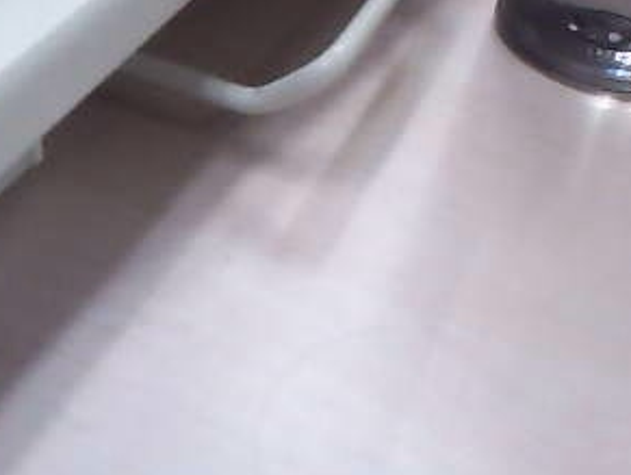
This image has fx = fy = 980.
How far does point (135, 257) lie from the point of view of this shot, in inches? 8.3 in.
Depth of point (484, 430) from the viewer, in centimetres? Point (484, 430) sits about 18.5 cm away.
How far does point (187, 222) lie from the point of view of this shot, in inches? It's 8.7 in away.
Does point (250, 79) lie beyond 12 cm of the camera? yes
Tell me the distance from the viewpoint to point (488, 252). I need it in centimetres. Point (488, 252) sits about 22.3 cm away.
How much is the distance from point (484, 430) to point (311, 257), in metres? roughly 0.055 m
